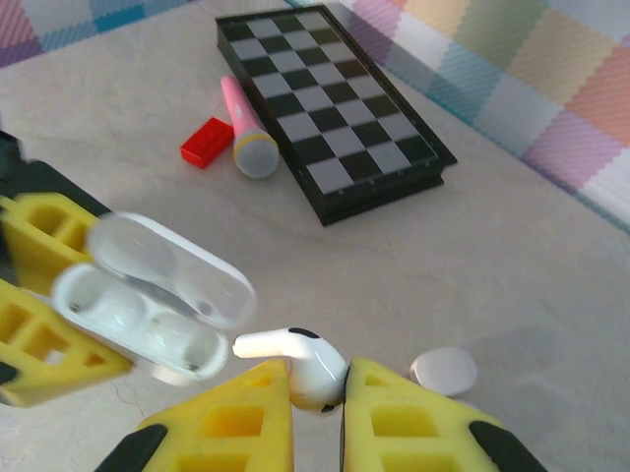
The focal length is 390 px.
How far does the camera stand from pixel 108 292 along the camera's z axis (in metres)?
0.129

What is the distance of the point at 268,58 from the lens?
1.714 ft

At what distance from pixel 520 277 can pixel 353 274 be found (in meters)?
0.197

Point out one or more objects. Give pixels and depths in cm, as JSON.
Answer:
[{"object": "earbud", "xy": [293, 352], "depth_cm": 8.8}]

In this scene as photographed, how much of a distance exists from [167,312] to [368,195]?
32.2cm

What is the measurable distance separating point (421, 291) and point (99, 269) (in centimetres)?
34.6

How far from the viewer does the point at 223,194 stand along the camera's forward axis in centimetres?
44.6

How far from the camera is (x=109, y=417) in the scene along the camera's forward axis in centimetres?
31.4

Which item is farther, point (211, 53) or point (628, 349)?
point (211, 53)

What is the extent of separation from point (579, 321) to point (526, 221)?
0.132 m

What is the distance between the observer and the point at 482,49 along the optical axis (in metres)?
0.520

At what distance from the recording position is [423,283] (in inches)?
16.55

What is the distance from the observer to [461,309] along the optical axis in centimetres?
41.1

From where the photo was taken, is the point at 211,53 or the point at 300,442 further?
the point at 211,53

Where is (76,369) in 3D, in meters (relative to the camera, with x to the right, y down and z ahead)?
(-0.074, 0.042, 0.122)

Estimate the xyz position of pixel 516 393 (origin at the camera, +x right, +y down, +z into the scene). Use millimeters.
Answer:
(199, 151, 371)

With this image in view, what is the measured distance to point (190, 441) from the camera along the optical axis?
6.0cm

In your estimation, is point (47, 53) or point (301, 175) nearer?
point (301, 175)
